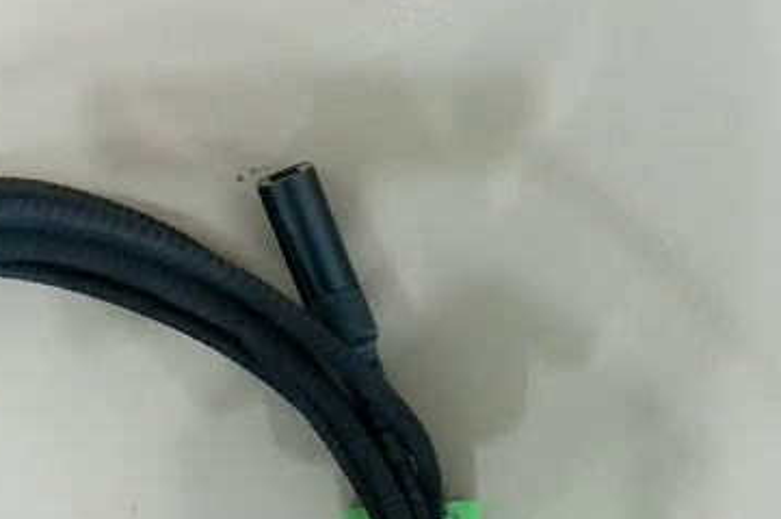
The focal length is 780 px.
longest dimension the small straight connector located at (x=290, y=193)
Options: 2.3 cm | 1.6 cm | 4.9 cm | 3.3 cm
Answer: 3.3 cm
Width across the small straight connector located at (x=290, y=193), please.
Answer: 1.0 cm
